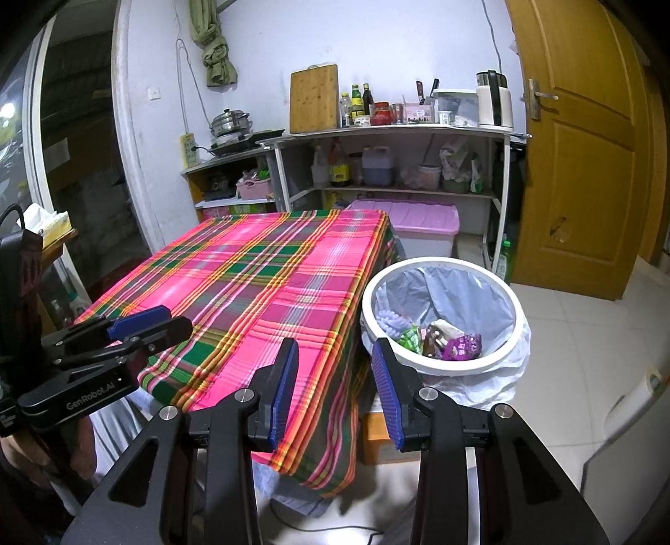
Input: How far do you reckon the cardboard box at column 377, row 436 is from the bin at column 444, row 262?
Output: Just about 355mm.
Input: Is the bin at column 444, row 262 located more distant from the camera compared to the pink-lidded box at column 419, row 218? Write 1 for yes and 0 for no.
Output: 0
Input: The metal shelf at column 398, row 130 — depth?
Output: Roughly 869mm.
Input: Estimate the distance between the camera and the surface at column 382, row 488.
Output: Its depth is about 483mm.
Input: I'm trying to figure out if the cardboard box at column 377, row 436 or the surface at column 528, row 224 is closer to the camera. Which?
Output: I'd say the cardboard box at column 377, row 436.
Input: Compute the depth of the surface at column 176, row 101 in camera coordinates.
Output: About 1103mm from the camera.
